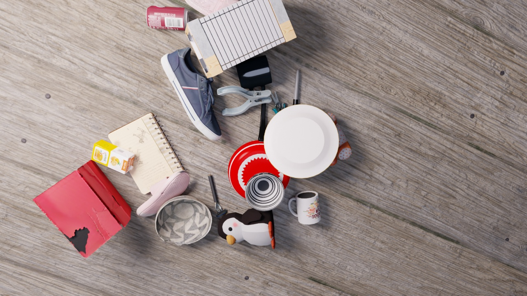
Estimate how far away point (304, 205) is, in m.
1.224
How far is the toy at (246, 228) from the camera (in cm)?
124.2
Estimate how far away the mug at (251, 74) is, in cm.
114.8
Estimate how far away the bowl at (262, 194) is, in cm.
117.6
